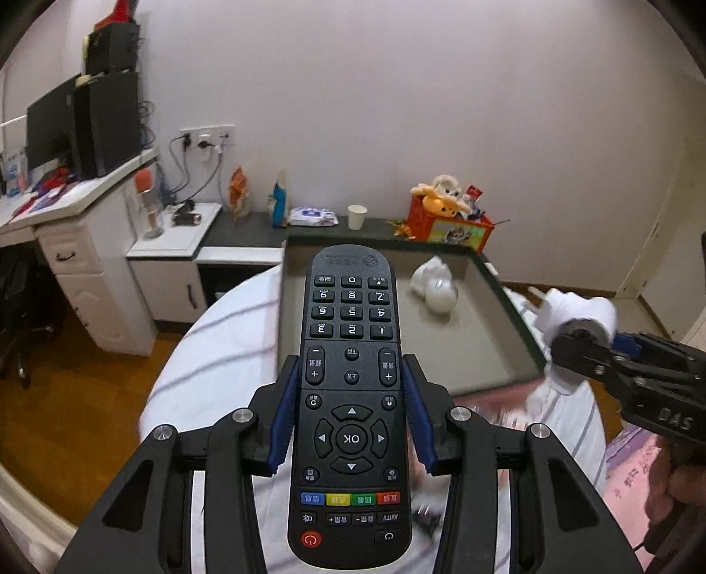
Is the separation between the black remote control at (350, 400) and the camera under 6cm? (Y/N)
N.

does the grey tray at (489, 345) exceed 70cm in distance from the camera
(Y/N)
N.

What's the distance to point (129, 208) from the camera position, in centimeters? No need to be exact. Digits only.
74

What depth would a depth sensor at the camera report for point (399, 515), in centimeters? No need to be exact. Digits only.
7

Estimate how far point (360, 379) lies from the black remote control at (350, 400) in the physical scene. Give it in centimeters. No need to be exact. Digits only.
1

Need depth of point (289, 199) from the camera. Give it in centimeters. No need to be exact. Digits only.
114

